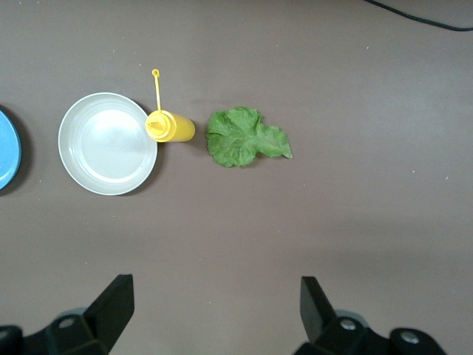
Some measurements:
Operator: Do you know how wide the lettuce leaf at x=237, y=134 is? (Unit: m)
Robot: Somewhere near 0.141m.
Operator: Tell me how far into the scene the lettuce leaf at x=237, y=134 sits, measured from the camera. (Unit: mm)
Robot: About 550mm.
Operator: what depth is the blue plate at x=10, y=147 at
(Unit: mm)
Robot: Around 574mm.
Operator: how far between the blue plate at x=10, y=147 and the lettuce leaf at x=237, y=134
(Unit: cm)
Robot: The distance is about 46.1cm.
